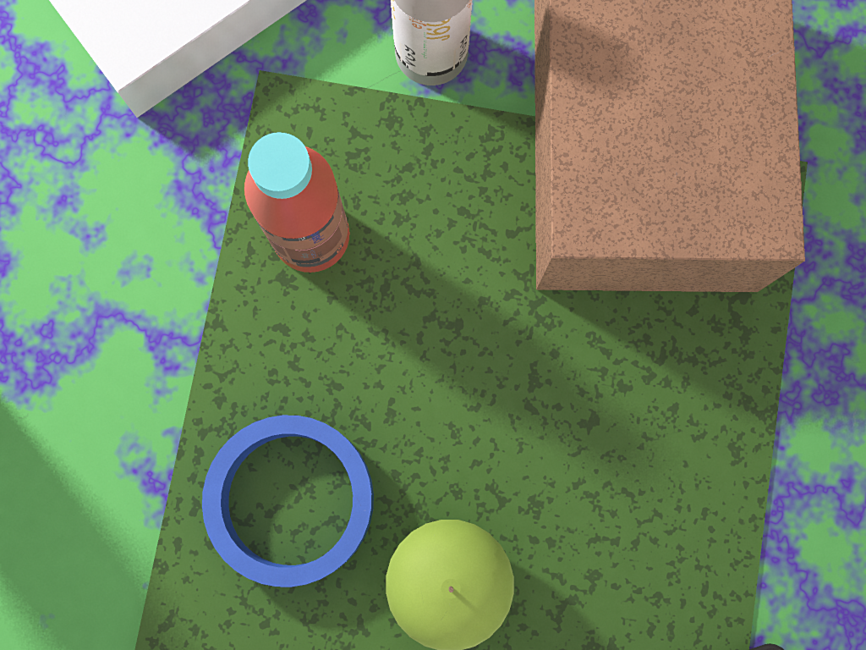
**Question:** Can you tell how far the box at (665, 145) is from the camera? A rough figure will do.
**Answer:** 23 inches

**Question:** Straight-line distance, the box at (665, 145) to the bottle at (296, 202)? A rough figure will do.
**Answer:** 8 inches

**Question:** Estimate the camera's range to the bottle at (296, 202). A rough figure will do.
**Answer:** 21 inches

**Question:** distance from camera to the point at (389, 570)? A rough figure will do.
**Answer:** 23 inches

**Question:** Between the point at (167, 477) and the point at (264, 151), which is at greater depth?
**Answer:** The point at (167, 477)

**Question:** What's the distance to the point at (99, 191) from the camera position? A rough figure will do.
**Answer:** 26 inches

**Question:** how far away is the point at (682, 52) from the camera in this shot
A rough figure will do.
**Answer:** 23 inches

